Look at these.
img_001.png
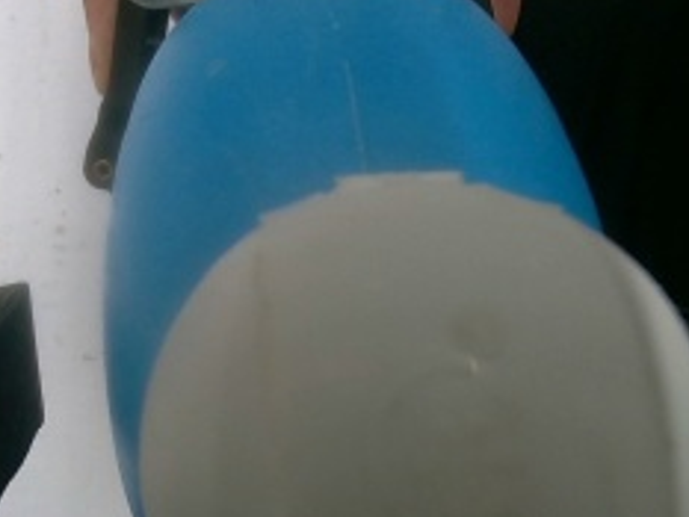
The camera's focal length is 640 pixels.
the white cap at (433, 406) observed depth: 0.06 m
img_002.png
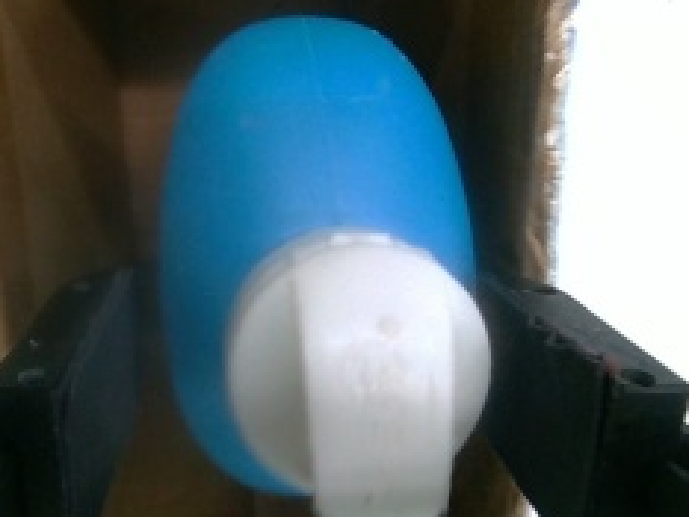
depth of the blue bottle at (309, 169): 0.08 m
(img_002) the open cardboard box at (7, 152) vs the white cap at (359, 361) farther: The open cardboard box
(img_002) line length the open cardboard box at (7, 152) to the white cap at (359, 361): 0.09 m
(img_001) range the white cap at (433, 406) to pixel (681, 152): 0.44 m
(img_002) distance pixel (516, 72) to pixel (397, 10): 0.08 m
